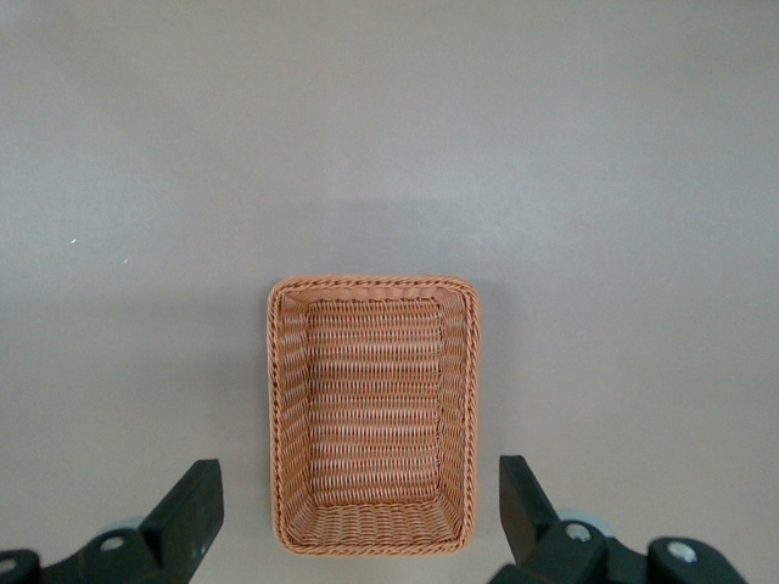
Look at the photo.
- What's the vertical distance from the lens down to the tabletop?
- The camera is 59.1 centimetres above the tabletop.
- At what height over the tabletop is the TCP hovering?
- The tool tip's height over the tabletop is 43.4 centimetres.
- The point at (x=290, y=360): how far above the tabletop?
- Relative to the tabletop, the height of the point at (x=290, y=360) is 3.2 centimetres.
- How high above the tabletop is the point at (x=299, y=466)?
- The point at (x=299, y=466) is 2.2 centimetres above the tabletop.
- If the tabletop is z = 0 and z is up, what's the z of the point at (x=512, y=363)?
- Measured up from the tabletop, the point at (x=512, y=363) is at 0.0 centimetres.
